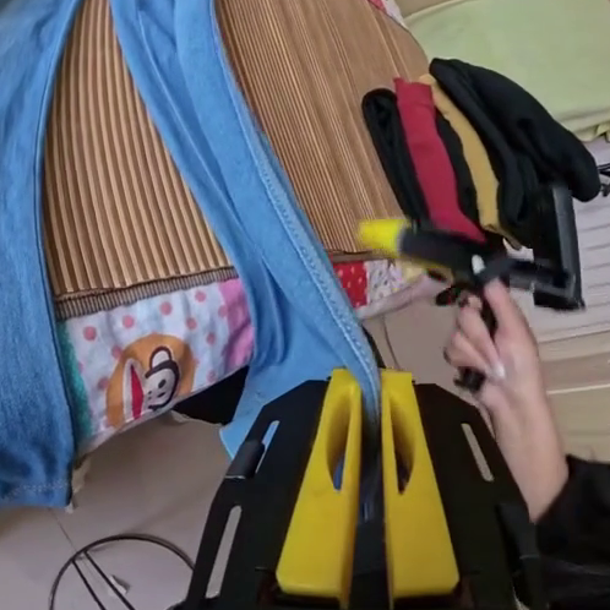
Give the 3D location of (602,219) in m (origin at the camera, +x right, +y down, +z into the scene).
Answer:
(1.859, -0.674, 1.698)

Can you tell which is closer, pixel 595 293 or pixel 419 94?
pixel 419 94

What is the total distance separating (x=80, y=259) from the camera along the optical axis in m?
0.19

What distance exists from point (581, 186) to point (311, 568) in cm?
69.8

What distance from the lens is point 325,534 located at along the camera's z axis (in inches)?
2.43

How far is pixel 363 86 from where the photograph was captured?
592 mm

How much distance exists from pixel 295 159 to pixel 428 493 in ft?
1.21

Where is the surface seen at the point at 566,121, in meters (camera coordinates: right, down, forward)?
(1.314, -1.090, 1.413)

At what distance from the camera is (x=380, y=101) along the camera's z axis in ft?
1.81

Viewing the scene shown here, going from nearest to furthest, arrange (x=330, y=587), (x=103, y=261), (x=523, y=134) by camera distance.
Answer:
(x=330, y=587)
(x=103, y=261)
(x=523, y=134)

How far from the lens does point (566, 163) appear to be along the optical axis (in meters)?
0.46

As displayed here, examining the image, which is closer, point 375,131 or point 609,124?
point 375,131

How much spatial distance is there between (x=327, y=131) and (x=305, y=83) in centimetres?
8.0

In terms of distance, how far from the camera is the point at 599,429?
2.775 feet

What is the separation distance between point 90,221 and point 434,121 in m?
0.53

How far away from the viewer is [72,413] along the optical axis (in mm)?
188

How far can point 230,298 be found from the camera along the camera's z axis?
26.7 cm

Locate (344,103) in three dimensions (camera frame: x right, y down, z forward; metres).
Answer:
(0.048, -0.324, 0.515)

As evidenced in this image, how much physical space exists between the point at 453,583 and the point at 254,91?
43.1 cm

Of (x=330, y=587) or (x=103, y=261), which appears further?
(x=103, y=261)

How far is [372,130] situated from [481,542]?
61.5 centimetres

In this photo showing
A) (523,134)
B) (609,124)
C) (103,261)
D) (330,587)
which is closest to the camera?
(330,587)

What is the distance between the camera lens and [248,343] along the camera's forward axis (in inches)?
11.60
